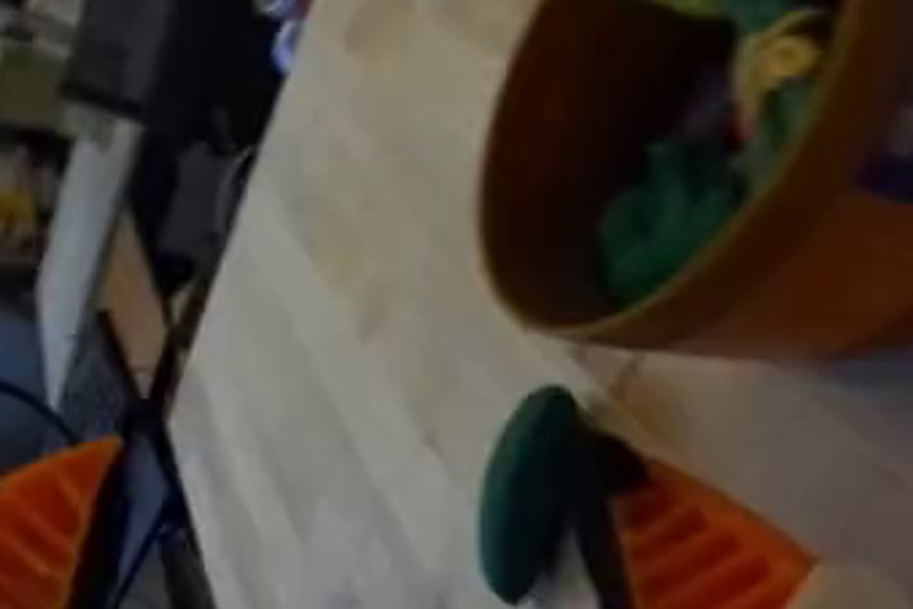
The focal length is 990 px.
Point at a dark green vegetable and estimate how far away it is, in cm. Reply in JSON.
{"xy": [534, 486], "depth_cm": 39.5}
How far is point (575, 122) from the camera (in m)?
0.329
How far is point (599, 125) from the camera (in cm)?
33.1
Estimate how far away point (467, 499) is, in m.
0.479
